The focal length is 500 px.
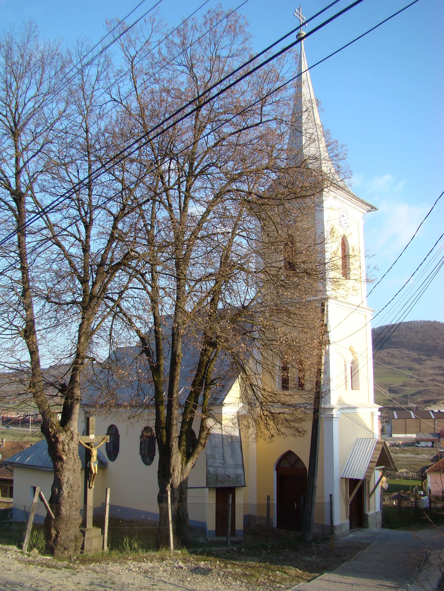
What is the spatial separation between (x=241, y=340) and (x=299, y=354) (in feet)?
5.50

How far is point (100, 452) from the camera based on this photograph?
842 inches

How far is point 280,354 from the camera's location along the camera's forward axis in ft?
40.3

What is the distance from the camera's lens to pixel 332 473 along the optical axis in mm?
16500

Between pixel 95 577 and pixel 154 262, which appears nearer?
pixel 95 577

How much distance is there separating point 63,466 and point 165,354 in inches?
407

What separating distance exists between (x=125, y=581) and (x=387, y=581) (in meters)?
5.94

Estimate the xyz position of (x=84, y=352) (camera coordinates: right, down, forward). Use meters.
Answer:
(-2.93, 1.21, 10.60)

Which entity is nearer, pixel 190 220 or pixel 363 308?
pixel 190 220

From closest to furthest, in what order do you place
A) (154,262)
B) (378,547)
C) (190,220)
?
(154,262) < (190,220) < (378,547)

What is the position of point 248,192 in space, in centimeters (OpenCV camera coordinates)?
(65, -249, 1195)

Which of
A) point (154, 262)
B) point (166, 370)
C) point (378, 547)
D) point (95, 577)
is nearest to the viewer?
point (95, 577)

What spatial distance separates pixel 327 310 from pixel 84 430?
460 inches

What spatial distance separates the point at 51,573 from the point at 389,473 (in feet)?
117

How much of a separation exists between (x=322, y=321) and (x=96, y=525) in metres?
11.0

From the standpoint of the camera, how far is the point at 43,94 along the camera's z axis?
464 inches

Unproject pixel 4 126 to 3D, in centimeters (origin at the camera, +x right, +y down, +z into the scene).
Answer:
(-499, -388, 1140)

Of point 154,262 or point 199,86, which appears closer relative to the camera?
point 154,262

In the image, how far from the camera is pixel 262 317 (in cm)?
1212

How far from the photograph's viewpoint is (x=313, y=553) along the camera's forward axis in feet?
44.4

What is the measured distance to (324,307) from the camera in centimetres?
1547

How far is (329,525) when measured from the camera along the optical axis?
16062 mm

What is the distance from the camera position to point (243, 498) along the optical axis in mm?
17312
